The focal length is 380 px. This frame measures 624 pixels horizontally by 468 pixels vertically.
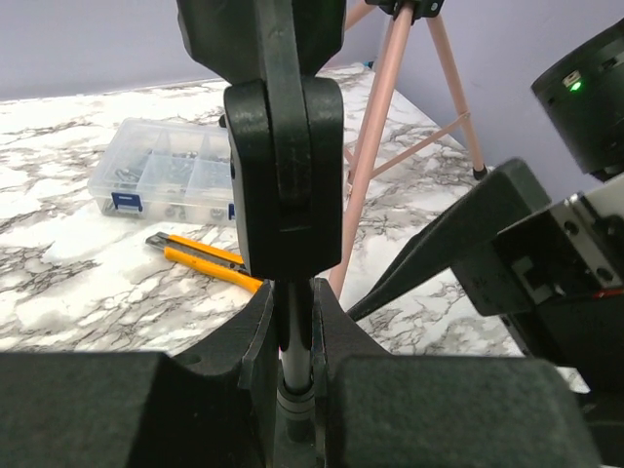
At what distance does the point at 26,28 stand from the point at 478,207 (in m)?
0.622

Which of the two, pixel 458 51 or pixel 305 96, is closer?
pixel 305 96

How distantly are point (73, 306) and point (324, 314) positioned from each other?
0.330 metres

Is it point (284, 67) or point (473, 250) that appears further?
point (473, 250)

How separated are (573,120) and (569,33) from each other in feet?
1.352

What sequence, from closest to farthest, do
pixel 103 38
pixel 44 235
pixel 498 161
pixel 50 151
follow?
pixel 44 235 < pixel 50 151 < pixel 103 38 < pixel 498 161

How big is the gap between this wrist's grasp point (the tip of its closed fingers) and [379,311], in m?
0.260

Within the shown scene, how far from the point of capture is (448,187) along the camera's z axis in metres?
0.549

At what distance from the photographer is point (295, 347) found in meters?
0.115

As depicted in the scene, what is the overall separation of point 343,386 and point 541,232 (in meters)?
0.163

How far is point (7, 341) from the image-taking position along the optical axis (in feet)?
1.035

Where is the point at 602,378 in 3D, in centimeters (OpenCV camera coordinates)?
(11.7, 5.7, 15.4)

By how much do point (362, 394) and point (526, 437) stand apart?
0.043 feet

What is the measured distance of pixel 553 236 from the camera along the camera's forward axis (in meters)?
0.160

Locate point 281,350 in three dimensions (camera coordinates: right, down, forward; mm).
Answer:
(-11, 35, 119)

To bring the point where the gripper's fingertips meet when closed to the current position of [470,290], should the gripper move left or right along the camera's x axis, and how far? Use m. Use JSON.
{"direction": "right", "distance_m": 0.093}

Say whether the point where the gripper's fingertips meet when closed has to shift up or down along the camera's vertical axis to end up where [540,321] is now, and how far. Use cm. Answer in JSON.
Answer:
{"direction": "down", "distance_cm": 2.3}

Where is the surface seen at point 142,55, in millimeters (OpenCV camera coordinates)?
(-269, -286, 589)

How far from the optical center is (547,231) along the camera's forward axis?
16.2 cm

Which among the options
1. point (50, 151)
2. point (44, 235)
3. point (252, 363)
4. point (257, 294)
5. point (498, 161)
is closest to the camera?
point (252, 363)

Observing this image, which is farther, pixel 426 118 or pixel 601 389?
pixel 426 118

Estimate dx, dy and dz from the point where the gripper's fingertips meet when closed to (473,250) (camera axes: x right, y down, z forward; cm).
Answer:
(7.2, -1.4, 0.8)

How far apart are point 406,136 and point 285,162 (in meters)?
0.591

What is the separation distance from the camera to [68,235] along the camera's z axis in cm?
39.4

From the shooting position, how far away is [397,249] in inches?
17.83

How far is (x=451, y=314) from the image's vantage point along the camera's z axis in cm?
40.4

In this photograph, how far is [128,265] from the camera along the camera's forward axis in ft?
1.253
